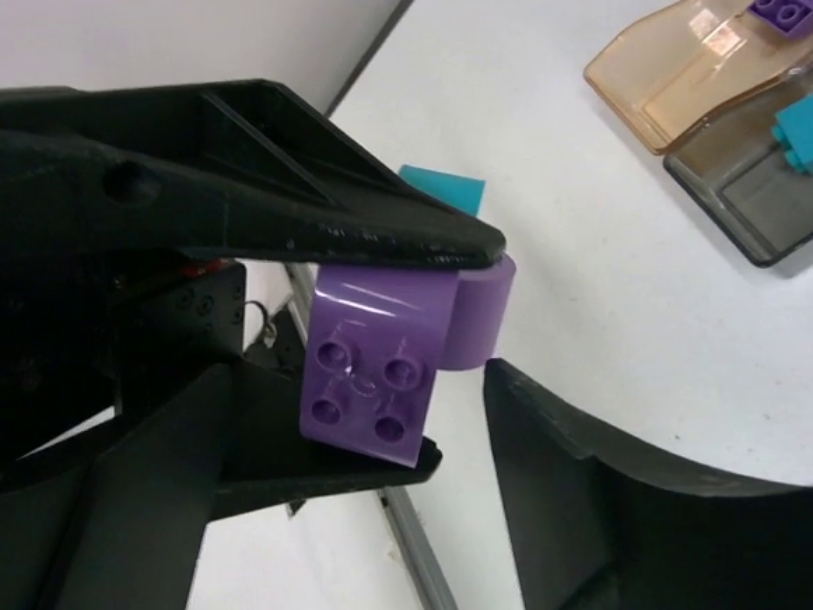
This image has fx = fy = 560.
For the next grasp on the purple lego located at (788, 6), shift left or shift right? -> Right
Do you know how far the fingertips are from the purple studded brick located at (381, 321) in cm? -> Approx. 2.9 centimetres
Robot self-check: advance 13 centimetres in gripper direction; still short of the purple lego located at (788, 6)? (yes/no) -> Yes
